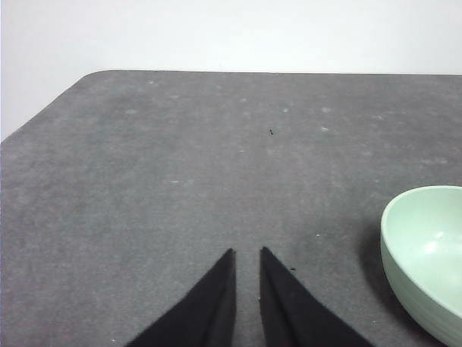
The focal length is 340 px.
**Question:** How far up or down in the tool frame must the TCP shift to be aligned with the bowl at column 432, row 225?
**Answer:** Move the gripper 6.3 cm down.

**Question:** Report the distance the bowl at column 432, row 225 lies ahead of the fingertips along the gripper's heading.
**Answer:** That'd be 14.1 cm.

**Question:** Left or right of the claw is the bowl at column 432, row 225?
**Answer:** Right.

